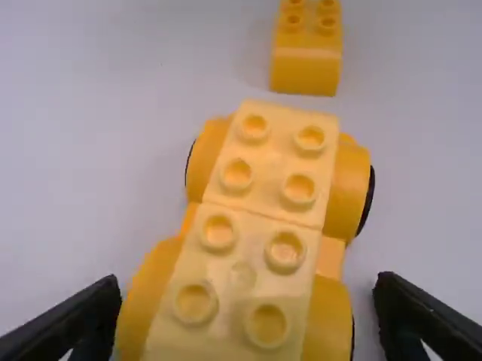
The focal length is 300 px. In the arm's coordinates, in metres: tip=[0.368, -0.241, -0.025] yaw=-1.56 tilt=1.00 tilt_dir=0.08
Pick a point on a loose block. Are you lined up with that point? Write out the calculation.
Loose block: at (306, 71)
Spot straight below the gripper: (248, 289)
Gap right in the picture: about 0.028 m
Gap up in the picture: about 0.097 m
Picture right, in the arm's axes = (cos(yaw), sin(yaw)) = (cos(-1.56), sin(-1.56)) = (0.011, -1.000)
Picture up, in the arm's axes = (-sin(yaw), cos(yaw)) = (1.000, 0.011)
Move = gap right * picture right + gap up * picture up = 0.028 * (0.011, -1.000) + 0.097 * (1.000, 0.011) = (0.097, -0.027) m
New position = tip + move = (0.368, -0.241) + (0.097, -0.027) = (0.465, -0.268) m
Length of the move = sqrt(0.097^2 + (-0.027)^2) = 0.101 m
Lined up (within 0.02 m)? 0.101 >= 0.02, so no
